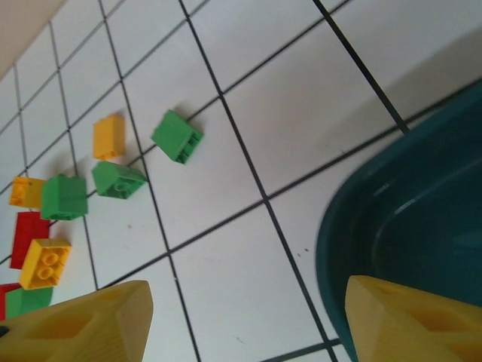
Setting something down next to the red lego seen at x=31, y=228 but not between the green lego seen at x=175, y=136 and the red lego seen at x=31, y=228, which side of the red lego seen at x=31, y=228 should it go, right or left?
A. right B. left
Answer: B.
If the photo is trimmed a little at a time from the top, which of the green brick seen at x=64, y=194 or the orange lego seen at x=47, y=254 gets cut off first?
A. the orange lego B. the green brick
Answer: B.
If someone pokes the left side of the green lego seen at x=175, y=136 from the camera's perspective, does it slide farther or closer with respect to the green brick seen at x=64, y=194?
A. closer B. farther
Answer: B.
